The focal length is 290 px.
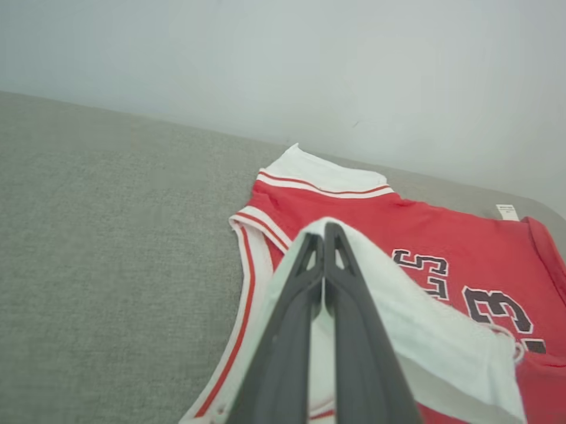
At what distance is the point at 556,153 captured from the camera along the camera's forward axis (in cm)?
62.5

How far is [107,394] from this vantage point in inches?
6.30

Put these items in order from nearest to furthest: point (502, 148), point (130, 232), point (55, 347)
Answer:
point (55, 347)
point (130, 232)
point (502, 148)

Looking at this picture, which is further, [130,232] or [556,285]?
[556,285]

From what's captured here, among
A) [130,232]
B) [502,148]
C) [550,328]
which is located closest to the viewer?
[130,232]

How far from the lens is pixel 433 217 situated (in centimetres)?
36.8

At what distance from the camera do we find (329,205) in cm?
32.9

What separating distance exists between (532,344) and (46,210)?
17.04 inches

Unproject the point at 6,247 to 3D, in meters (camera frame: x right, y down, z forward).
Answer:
(-0.179, 0.023, 0.203)

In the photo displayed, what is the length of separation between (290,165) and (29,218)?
0.824ft

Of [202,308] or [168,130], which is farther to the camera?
[168,130]

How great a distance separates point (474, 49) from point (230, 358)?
59.4 cm

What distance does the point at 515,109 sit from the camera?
1.763 feet

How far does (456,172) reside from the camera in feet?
2.096

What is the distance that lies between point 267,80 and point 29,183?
34.6cm

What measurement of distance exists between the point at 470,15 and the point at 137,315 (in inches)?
23.52

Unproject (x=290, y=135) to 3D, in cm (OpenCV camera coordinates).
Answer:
(1.5, -14.5, 54.0)

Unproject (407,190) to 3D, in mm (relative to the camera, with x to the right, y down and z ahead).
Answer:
(198, -34, 435)

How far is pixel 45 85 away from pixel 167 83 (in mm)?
175

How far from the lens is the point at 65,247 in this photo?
21.2 centimetres

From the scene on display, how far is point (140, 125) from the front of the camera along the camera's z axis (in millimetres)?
352

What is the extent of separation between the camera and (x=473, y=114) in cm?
53.9
